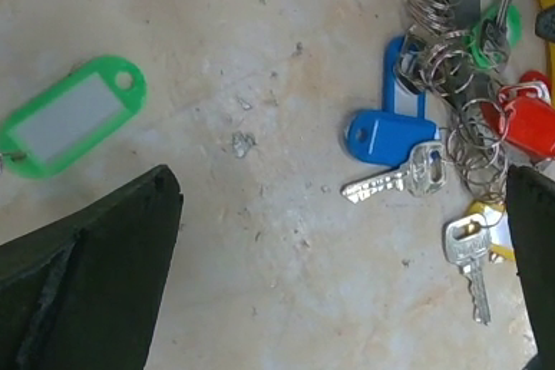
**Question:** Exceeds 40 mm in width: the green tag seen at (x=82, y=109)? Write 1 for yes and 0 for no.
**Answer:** 0

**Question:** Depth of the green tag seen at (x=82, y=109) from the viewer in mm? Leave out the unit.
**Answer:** 176

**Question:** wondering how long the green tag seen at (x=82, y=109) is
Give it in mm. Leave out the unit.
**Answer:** 49

